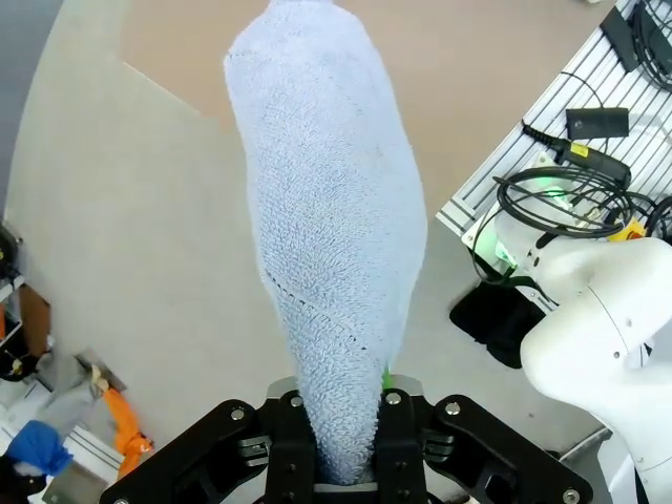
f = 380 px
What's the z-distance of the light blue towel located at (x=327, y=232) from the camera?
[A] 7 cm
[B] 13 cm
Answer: [B] 13 cm
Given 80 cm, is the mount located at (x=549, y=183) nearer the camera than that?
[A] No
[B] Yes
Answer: [B] Yes
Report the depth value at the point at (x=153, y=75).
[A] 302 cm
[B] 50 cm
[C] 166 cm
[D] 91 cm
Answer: [B] 50 cm
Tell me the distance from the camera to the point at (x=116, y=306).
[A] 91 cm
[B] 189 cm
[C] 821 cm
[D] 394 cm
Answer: [B] 189 cm
